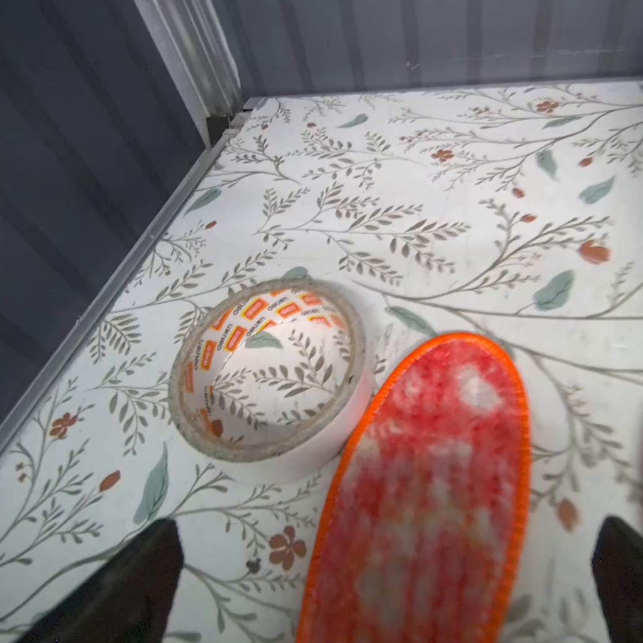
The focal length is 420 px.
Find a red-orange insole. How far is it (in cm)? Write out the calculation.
Position in the image: (420, 479)
Opposite edges: (328, 493), (525, 536)
Size in the image = √((525 - 328)² + (536 - 493)²) = 202 px
Physical size ≈ 7.3 cm
Depth = focal length × physical size / size in the image = 420 × 7.3 / 202 = 15.2 cm
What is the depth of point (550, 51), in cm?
36.4
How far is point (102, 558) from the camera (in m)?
0.17
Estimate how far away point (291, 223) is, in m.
0.28
